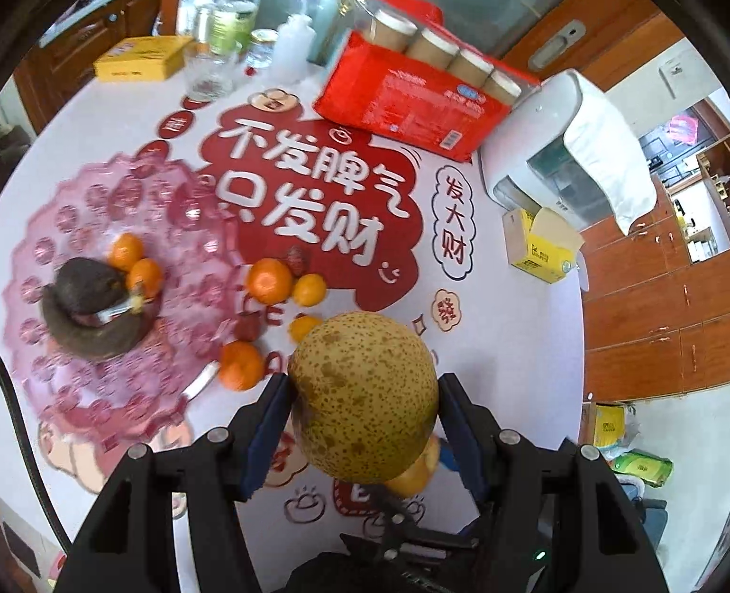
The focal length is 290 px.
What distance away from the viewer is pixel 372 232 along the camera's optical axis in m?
0.369

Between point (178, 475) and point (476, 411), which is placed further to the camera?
point (476, 411)

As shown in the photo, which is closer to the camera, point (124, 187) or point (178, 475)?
point (178, 475)

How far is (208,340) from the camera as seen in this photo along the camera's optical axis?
207mm

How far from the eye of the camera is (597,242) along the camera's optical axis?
1573mm

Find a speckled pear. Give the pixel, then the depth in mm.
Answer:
(363,397), 93 mm

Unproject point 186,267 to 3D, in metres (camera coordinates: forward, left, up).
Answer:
(0.247, 0.175, 0.030)

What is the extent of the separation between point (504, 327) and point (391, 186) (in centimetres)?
27.7

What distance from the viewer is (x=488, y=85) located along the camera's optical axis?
12.86 inches

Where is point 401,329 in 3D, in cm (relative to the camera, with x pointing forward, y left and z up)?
(11.6, -1.5, -1.3)

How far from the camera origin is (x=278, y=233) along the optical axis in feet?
1.047

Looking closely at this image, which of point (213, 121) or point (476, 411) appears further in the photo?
point (213, 121)

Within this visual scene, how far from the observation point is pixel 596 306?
1.490 meters

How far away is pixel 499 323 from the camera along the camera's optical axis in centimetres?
41.8

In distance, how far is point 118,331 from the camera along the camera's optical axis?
0.195 metres

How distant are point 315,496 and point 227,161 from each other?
41.1 centimetres

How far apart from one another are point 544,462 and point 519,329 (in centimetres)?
42.1

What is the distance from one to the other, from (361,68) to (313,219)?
0.737 ft
